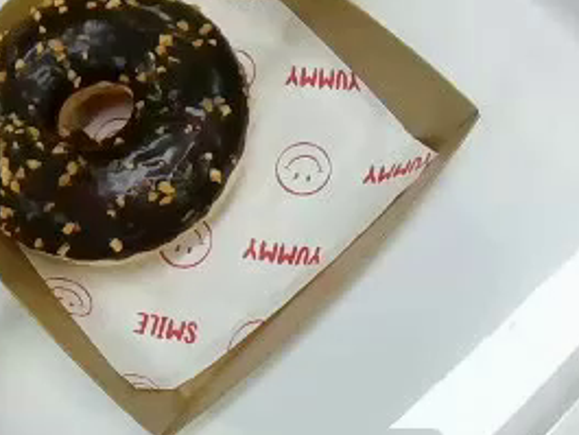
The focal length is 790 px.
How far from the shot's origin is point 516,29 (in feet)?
0.837

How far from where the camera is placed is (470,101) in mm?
231

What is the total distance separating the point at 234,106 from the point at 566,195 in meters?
0.107

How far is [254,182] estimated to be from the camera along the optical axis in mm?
247

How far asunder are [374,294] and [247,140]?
2.42 inches

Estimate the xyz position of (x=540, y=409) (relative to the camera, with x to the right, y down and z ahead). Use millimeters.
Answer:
(76, 55, 223)

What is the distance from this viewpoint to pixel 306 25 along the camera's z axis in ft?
0.831

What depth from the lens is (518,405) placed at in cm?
22.6

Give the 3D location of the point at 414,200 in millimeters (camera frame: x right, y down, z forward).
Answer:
(38, -6, 240)

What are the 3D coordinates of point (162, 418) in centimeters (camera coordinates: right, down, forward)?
(-3.5, 5.6, 21.4)

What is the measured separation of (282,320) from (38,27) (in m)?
0.117

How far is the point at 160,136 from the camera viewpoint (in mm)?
228

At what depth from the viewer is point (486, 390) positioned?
22.8 centimetres

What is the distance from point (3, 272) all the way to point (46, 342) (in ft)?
0.099

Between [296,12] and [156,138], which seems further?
[296,12]

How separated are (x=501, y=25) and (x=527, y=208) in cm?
6.3

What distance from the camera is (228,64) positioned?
234 millimetres

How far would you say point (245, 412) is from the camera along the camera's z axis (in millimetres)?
232

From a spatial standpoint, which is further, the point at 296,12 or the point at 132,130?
the point at 296,12

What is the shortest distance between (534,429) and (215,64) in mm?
142
